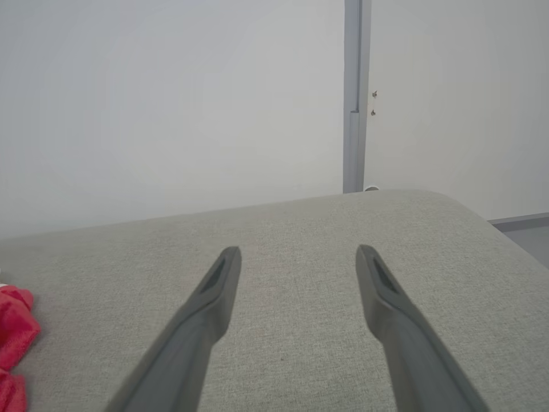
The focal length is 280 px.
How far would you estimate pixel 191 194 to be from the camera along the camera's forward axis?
630 mm

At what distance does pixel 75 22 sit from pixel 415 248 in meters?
0.611

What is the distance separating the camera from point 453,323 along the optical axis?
23.1 cm

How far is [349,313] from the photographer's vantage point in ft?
0.832

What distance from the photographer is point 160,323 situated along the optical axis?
26.6 cm

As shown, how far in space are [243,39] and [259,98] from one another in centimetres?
10.2

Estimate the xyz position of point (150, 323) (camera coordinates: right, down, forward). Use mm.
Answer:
(-113, 108, 267)

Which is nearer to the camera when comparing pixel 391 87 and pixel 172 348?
pixel 172 348

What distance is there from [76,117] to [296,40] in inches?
16.74

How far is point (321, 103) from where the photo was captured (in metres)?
0.570

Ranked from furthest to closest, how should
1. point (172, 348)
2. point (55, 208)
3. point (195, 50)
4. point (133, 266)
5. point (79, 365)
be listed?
point (55, 208)
point (195, 50)
point (133, 266)
point (79, 365)
point (172, 348)

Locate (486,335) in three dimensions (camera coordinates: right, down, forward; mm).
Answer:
(173, 106, 217)

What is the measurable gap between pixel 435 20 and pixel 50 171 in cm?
84.6

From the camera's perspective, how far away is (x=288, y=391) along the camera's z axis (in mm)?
205

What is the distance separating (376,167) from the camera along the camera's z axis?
2.379 ft

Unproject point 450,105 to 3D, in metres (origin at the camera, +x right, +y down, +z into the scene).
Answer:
(0.432, -0.248, 0.664)

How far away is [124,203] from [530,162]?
1.092 meters

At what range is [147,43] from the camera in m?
0.488

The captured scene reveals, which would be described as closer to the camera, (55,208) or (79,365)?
(79,365)

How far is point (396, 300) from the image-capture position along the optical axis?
77mm

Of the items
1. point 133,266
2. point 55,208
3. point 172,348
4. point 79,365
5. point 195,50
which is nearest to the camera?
point 172,348

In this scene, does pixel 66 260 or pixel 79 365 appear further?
pixel 66 260

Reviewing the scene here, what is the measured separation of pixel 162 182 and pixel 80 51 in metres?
0.263
